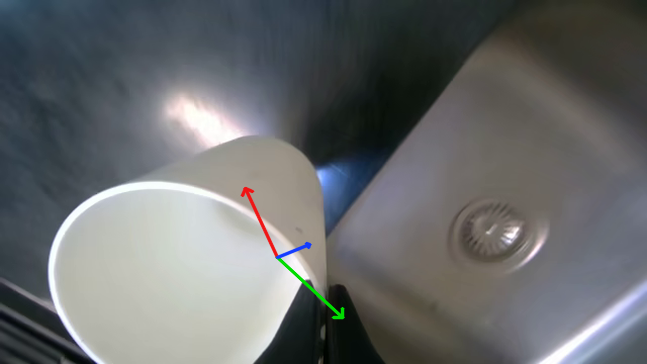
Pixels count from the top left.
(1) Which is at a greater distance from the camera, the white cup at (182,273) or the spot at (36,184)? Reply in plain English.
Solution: Probably the spot at (36,184).
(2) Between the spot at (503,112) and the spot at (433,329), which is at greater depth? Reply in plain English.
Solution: The spot at (433,329), by depth.
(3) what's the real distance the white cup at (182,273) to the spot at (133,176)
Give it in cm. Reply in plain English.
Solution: I get 14.7 cm.
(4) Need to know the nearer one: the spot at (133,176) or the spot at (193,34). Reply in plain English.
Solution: The spot at (193,34) is the nearer one.
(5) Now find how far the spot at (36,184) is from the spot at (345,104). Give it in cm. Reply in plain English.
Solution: The distance is about 23.8 cm.
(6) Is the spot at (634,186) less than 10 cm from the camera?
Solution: No.
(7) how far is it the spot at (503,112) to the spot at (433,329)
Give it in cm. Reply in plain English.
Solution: The distance is about 16.7 cm.
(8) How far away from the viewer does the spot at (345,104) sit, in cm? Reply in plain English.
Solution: 20.7 cm.
